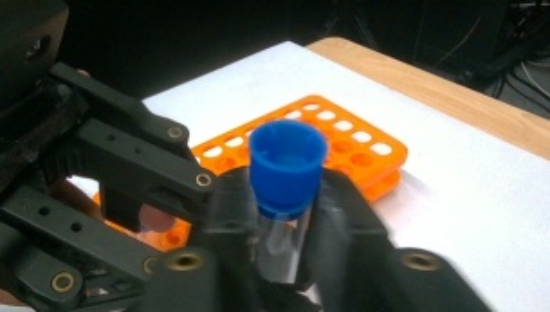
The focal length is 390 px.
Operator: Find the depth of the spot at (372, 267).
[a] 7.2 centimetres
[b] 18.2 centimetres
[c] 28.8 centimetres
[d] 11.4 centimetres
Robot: a
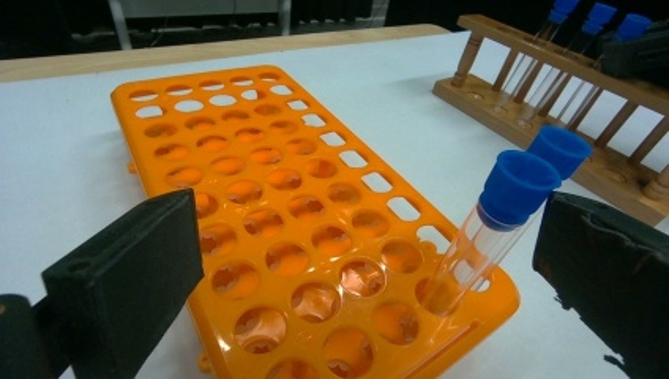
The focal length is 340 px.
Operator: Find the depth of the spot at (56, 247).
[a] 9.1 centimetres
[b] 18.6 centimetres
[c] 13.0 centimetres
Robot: b
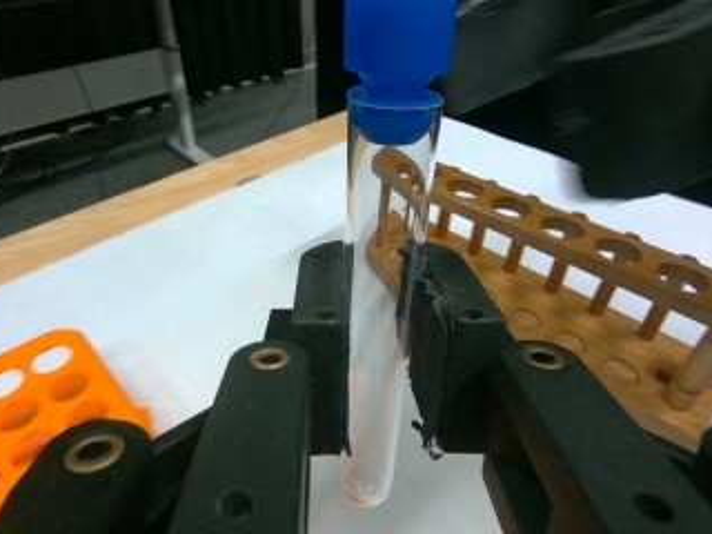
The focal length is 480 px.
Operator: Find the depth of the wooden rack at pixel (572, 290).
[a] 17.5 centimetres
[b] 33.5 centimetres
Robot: b
